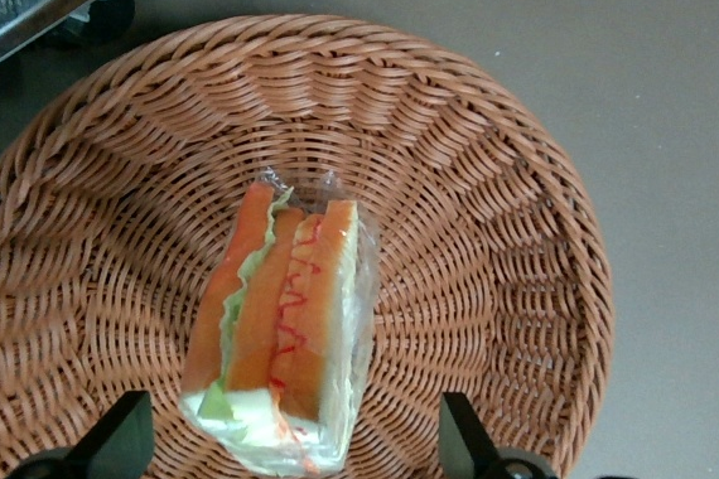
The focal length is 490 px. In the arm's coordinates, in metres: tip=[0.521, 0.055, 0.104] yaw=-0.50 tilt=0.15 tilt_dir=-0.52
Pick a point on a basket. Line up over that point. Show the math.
Basket: pixel (498, 252)
Going straight down, the gripper lands at: (300, 401)
Offset right in the image ≈ 0.112 m
Offset up in the image ≈ 0.030 m
Image right, in the arm's axes = (cos(yaw), sin(yaw)) = (cos(-0.50), sin(-0.50)) = (0.878, -0.479)
Image up, in the arm's axes = (-sin(yaw), cos(yaw)) = (0.479, 0.878)
Move = offset right × image right + offset up × image up = 0.112 × (0.878, -0.479) + 0.030 × (0.479, 0.878) = (0.113, -0.027) m
Goal = tip + move = (0.521, 0.055) + (0.113, -0.027) = (0.634, 0.028) m
Distance to move = √(0.113² + (-0.027)²) = 0.116 m
Lined up to begin with (within 0.02 m)? 0.116 ≥ 0.02, so no
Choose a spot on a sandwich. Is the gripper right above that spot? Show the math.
Sandwich: pixel (283, 327)
Going straight down, the gripper lands at: (300, 401)
Offset right in the image ≈ -0.005 m
Offset up in the image ≈ 0.028 m
Image right, in the arm's axes = (cos(yaw), sin(yaw)) = (cos(-0.50), sin(-0.50)) = (0.878, -0.479)
Image up, in the arm's axes = (-sin(yaw), cos(yaw)) = (0.479, 0.878)
Move = offset right × image right + offset up × image up = -0.005 × (0.878, -0.479) + 0.028 × (0.479, 0.878) = (0.009, 0.027) m
Goal = tip + move = (0.521, 0.055) + (0.009, 0.027) = (0.530, 0.082) m
Distance to move = √(0.009² + 0.027²) = 0.028 m
Lined up (within 0.02 m)? 0.028 ≥ 0.02, so no
